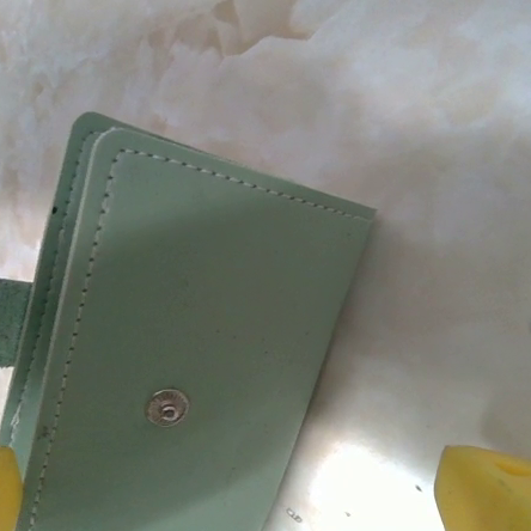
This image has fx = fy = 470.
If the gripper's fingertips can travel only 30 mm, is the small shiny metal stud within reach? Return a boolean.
True
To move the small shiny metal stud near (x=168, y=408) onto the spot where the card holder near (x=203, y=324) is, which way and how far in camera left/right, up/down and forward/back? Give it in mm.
8 mm to the right, then 18 mm up, then 2 mm back
